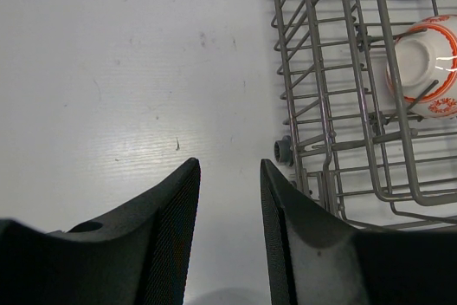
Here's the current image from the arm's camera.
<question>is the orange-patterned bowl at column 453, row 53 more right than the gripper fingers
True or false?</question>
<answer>true</answer>
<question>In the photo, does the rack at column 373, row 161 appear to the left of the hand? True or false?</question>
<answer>false</answer>
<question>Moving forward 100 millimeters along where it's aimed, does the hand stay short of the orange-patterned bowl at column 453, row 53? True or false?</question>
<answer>true</answer>
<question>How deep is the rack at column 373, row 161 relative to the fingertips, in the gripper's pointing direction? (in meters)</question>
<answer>0.039 meters</answer>
